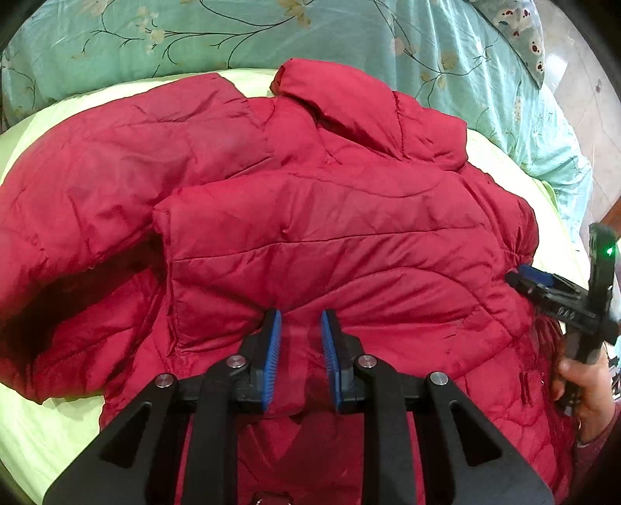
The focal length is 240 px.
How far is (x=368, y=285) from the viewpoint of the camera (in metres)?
0.113

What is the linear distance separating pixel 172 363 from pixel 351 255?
0.098 metres

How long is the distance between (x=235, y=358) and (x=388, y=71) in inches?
15.38

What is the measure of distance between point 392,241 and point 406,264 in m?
0.015

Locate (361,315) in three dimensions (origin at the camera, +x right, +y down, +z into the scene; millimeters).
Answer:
(31, 31, 113)

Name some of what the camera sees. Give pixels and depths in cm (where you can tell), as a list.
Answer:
- teal floral quilt (233, 35)
- red jacket (329, 233): 10.8 cm

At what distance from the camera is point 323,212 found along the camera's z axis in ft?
0.358

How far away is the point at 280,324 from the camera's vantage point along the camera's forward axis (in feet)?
0.325

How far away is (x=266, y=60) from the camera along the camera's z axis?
0.232 meters

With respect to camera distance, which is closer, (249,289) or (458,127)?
(249,289)

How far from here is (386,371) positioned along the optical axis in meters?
0.066

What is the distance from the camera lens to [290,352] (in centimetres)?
10.2

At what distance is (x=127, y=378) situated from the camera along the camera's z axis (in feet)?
0.283

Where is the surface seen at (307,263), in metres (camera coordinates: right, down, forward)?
(0.003, 0.005, 0.105)

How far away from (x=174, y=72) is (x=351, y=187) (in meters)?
0.299

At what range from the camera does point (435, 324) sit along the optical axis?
119 mm

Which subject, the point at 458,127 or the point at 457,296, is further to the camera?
the point at 458,127

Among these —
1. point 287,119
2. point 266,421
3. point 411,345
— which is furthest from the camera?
point 287,119
